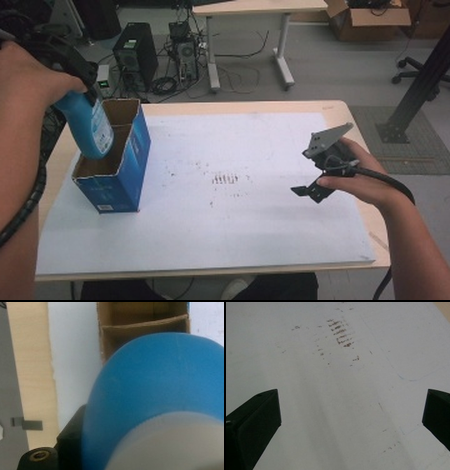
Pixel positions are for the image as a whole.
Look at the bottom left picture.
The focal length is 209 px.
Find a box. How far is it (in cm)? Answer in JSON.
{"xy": [144, 309], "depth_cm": 37.3}
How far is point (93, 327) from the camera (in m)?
0.388
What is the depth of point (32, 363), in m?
0.416
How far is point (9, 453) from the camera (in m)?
1.169
